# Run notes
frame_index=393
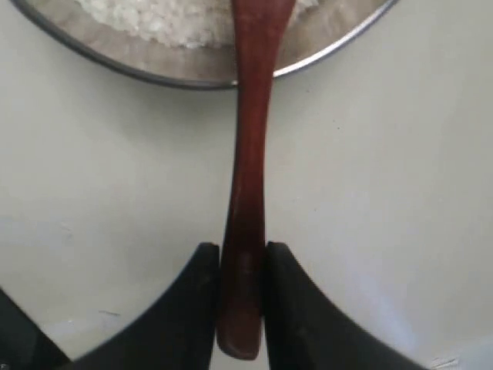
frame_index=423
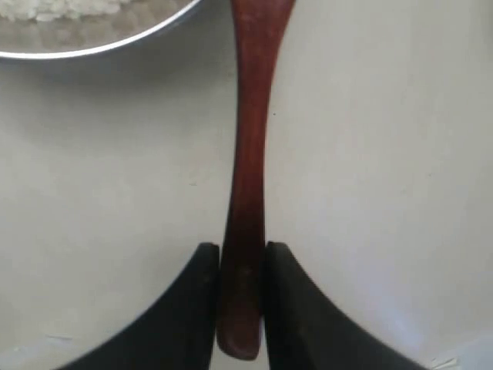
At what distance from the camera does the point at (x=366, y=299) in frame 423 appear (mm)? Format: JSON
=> {"answer_mm": 376}
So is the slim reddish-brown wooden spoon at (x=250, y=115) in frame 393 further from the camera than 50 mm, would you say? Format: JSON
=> {"answer": true}
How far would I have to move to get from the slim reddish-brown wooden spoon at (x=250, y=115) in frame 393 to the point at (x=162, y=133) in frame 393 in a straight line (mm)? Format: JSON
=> {"answer_mm": 119}
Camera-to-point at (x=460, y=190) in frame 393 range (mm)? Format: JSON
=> {"answer_mm": 310}
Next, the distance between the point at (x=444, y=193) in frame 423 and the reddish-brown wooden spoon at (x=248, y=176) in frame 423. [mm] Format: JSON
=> {"answer_mm": 263}
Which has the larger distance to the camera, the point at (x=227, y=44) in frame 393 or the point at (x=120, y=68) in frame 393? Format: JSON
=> {"answer": "point at (x=227, y=44) in frame 393"}
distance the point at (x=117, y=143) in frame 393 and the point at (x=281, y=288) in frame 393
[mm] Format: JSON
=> {"answer_mm": 146}
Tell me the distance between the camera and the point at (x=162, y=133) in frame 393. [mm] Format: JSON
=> {"answer_mm": 208}
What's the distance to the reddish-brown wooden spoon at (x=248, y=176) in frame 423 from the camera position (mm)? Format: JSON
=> {"answer_mm": 103}
